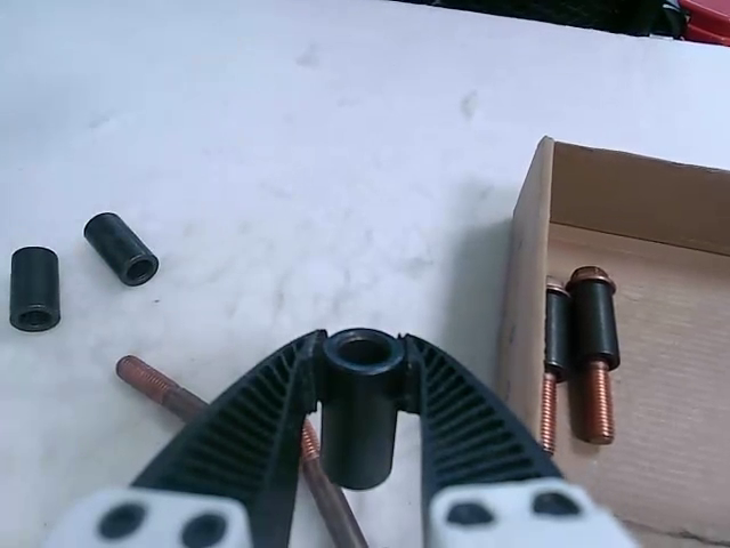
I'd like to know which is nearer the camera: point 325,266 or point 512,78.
point 325,266

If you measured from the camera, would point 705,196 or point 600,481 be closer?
point 600,481

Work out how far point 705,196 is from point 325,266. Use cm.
17.5

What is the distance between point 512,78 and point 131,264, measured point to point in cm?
27.4

